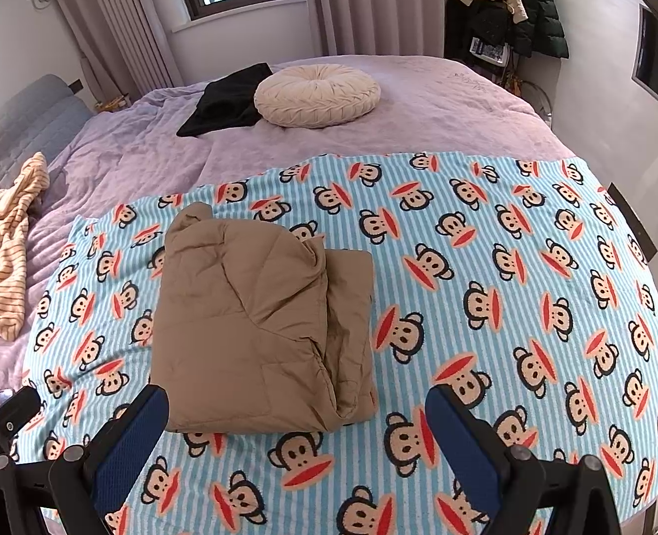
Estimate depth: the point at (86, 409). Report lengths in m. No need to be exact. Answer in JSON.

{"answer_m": 0.36}

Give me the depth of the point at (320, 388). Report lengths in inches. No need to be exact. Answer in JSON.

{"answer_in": 12}

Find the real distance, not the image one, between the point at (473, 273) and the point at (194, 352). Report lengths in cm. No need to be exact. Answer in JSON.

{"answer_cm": 43}

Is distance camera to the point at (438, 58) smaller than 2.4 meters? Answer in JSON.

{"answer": true}

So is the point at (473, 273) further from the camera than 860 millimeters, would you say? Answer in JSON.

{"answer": false}

